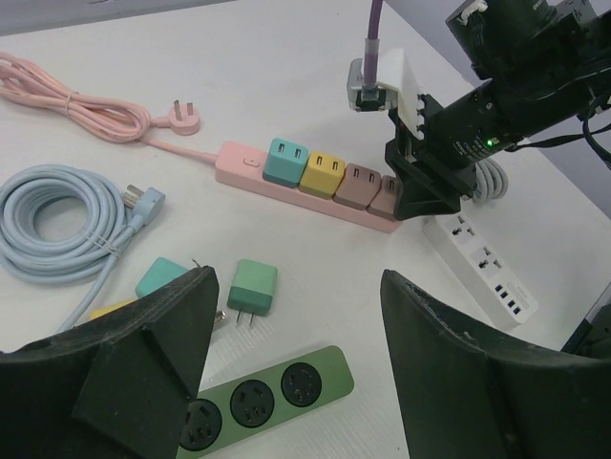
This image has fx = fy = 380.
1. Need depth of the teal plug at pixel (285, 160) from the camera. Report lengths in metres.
Around 0.385m
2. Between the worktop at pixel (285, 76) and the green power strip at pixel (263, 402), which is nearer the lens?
The green power strip
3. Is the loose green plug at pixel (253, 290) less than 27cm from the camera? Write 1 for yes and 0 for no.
0
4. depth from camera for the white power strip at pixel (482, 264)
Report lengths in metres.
Around 0.449m
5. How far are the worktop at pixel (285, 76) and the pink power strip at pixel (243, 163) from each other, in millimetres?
Around 206mm
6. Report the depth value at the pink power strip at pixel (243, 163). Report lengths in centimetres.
Around 42.1cm
